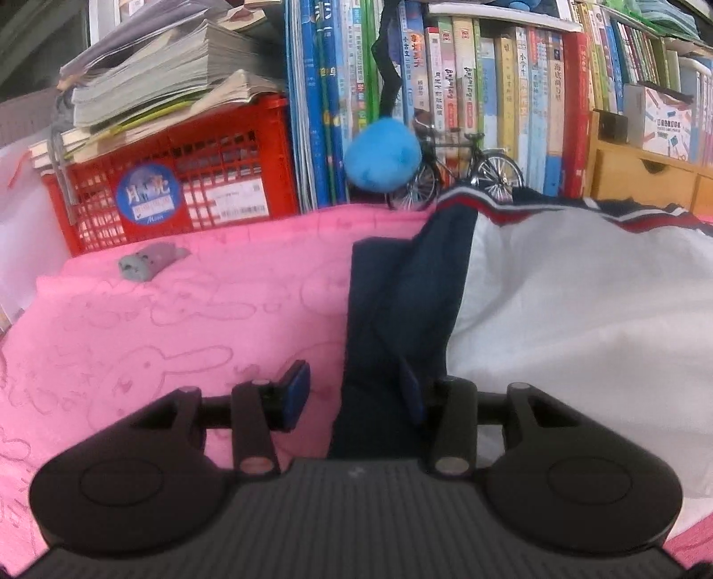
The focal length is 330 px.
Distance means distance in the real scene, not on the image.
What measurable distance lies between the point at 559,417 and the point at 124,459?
103mm

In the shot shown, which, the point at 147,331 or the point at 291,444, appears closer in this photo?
the point at 291,444

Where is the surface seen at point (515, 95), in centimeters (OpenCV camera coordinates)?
(19.6, -23.7, 32.4)

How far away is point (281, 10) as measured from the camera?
0.238m

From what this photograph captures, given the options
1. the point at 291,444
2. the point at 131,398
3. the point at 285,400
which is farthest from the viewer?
the point at 131,398

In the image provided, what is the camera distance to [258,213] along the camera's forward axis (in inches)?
13.53

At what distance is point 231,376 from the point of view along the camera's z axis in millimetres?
176

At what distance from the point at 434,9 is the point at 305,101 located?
18.0 cm

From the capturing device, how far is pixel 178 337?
0.679ft

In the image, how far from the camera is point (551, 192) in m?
0.381

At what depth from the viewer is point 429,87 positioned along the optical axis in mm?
318

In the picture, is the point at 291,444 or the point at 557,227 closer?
the point at 291,444

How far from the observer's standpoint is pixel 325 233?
31.4 centimetres

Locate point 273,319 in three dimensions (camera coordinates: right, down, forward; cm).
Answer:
(-5.5, 2.0, 21.7)

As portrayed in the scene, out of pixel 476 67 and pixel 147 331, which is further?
pixel 476 67

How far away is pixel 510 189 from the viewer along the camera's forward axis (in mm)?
342

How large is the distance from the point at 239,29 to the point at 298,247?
9.29 inches

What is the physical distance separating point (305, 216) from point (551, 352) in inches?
10.63

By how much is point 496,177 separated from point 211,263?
31.7 cm

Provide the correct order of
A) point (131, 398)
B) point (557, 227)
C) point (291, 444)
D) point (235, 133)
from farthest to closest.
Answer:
1. point (235, 133)
2. point (557, 227)
3. point (131, 398)
4. point (291, 444)

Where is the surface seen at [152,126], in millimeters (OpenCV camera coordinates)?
(-174, -139, 221)

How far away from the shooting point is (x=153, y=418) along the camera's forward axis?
2.86 inches

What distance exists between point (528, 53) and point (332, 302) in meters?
0.372
